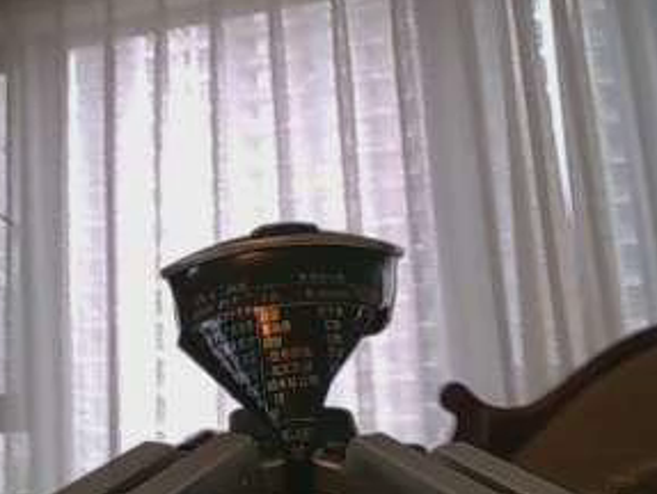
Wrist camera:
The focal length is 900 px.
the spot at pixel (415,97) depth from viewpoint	8.6 ft.
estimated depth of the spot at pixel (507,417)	6.0 ft.
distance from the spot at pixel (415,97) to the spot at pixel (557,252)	1.9 ft.
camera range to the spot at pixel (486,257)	8.2 ft.
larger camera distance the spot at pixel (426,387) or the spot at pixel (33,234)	The spot at pixel (33,234).
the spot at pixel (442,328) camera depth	8.2 ft.
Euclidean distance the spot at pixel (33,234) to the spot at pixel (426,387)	4.5 ft.
